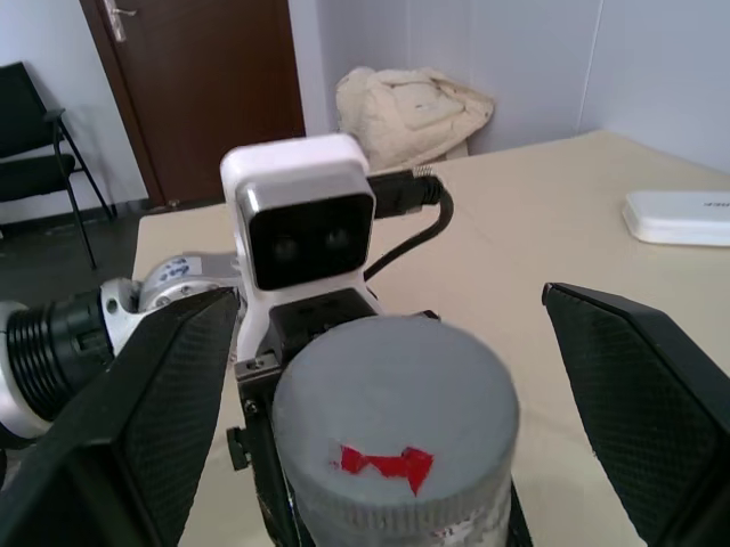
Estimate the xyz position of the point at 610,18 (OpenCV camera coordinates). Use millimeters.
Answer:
(418, -413, 747)

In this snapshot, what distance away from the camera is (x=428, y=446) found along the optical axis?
70 mm

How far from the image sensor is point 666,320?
7.3cm

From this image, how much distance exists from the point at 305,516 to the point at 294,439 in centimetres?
1.5

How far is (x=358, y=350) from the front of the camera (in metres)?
0.09

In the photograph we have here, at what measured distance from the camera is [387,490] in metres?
0.07

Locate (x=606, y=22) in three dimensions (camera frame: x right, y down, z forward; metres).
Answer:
(0.415, -0.412, 0.756)

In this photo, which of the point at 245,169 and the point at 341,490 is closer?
the point at 341,490

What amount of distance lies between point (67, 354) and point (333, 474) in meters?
0.18

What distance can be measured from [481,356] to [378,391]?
0.069 ft

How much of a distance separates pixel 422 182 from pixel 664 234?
1.425 feet

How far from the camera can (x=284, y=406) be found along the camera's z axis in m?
0.08

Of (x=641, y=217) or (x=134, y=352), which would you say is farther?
(x=641, y=217)

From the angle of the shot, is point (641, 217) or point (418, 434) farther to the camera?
point (641, 217)

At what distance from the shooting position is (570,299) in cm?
9.1

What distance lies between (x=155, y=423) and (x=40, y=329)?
0.18 meters

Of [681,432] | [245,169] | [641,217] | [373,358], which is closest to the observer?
[681,432]

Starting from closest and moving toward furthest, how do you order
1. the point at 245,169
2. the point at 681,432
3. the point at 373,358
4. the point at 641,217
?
the point at 681,432
the point at 373,358
the point at 245,169
the point at 641,217

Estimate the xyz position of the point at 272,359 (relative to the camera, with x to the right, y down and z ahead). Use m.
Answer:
(-0.029, 0.030, 0.149)

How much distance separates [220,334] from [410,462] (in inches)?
1.71

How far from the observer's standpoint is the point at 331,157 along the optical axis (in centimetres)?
14.0

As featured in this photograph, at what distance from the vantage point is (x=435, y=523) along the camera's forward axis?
2.59 inches

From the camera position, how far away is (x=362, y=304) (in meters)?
0.16
